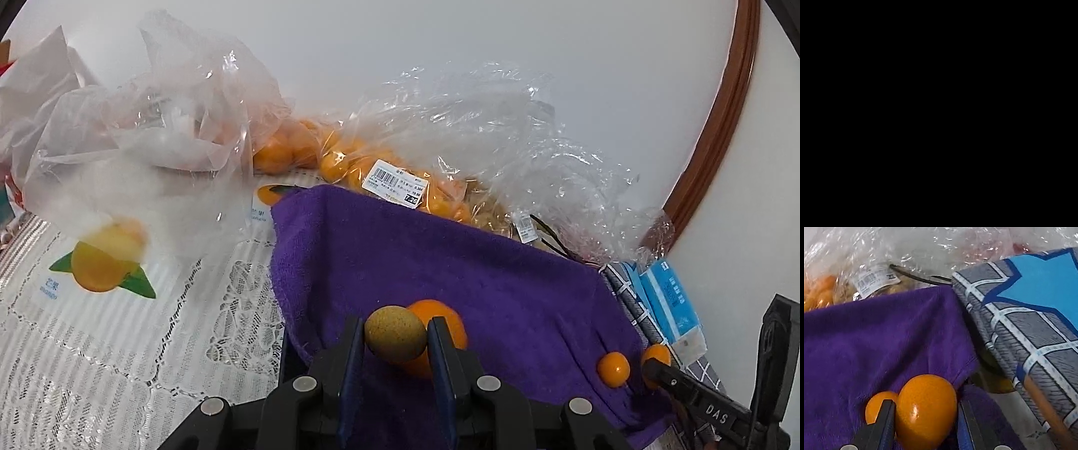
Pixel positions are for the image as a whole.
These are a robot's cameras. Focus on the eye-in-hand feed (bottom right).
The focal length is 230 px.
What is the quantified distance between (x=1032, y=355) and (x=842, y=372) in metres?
0.17

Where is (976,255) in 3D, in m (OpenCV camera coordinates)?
(0.045, -0.103, 0.275)

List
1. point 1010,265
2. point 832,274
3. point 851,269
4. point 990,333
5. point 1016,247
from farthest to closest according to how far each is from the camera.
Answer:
point 832,274
point 851,269
point 1016,247
point 1010,265
point 990,333

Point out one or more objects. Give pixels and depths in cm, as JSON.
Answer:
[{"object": "blue star", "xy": [1061, 290], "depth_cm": 19.6}]

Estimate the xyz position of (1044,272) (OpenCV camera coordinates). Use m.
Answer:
(0.105, -0.067, 0.213)

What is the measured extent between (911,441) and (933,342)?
0.12 metres

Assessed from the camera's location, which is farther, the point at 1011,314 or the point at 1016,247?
the point at 1016,247

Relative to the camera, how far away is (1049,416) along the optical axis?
127 millimetres

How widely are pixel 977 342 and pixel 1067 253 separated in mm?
168

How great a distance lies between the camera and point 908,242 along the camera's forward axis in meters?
0.30

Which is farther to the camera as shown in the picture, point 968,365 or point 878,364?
point 878,364

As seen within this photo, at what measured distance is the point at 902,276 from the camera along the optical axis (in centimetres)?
27.6

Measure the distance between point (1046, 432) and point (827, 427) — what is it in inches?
6.49

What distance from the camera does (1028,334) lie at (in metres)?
0.14

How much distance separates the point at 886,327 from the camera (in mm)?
234

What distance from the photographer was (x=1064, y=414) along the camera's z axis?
11.1 centimetres

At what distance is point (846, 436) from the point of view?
153mm

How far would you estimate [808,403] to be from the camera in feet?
0.59
